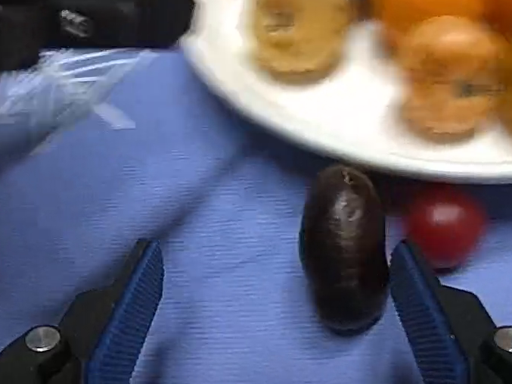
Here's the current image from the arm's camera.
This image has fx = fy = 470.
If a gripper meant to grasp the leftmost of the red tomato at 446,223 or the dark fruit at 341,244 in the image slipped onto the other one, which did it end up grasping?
The red tomato
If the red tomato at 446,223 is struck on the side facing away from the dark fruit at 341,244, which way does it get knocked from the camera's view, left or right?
Left
